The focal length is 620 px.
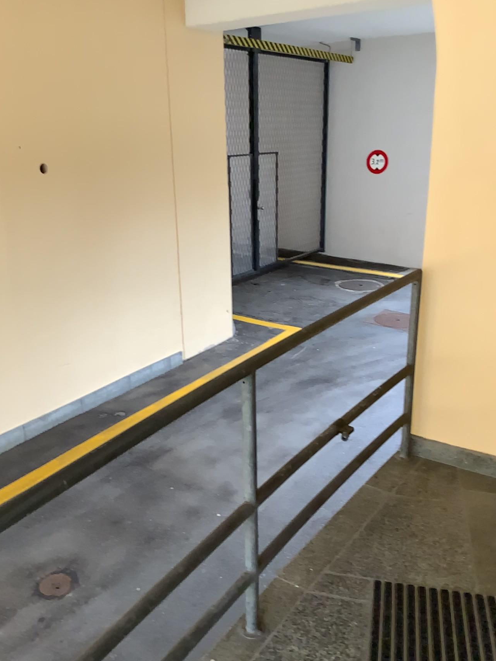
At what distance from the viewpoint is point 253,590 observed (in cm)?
204

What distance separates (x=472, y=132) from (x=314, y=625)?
198 cm

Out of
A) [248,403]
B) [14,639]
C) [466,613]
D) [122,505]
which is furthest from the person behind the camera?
[122,505]

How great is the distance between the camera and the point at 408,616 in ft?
6.72

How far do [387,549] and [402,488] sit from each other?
48 cm

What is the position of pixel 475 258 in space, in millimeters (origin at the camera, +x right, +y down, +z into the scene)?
(985, -314, 2673)

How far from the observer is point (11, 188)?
4.81 meters

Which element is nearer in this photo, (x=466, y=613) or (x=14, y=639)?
(x=466, y=613)

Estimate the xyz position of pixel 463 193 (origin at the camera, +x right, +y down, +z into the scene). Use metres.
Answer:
(0.92, -0.58, 2.62)

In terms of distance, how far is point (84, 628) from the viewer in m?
3.16

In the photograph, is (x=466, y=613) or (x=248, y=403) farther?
(x=466, y=613)

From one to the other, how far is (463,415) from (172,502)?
2.15 meters

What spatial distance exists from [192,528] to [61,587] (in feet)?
2.84

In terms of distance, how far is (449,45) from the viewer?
2.49 metres

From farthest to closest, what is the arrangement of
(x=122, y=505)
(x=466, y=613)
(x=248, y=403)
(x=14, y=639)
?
(x=122, y=505) → (x=14, y=639) → (x=466, y=613) → (x=248, y=403)

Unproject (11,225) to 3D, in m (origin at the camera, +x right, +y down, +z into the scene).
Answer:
(-1.86, -0.82, 4.85)

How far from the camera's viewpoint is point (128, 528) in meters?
3.96

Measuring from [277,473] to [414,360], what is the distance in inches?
48.7

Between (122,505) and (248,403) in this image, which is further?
(122,505)

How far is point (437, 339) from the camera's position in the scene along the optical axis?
9.41ft

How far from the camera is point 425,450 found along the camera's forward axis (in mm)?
3083

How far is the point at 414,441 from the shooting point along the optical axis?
10.2 ft

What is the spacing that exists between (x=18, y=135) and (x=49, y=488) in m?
4.30
